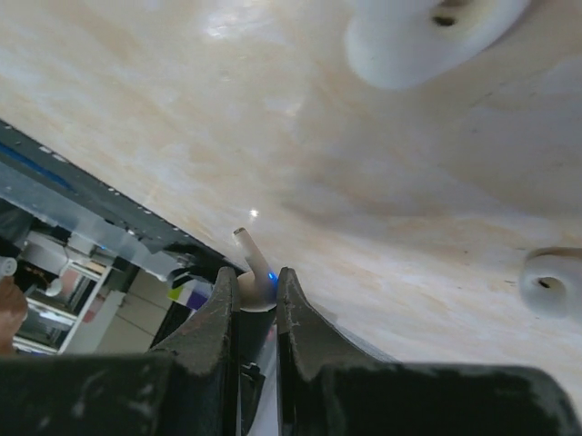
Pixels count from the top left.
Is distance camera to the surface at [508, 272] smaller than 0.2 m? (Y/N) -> Y
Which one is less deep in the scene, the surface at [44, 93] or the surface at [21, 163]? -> The surface at [44, 93]
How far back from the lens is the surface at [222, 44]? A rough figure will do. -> 0.08 m
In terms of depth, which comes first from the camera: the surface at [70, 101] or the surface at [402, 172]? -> The surface at [402, 172]
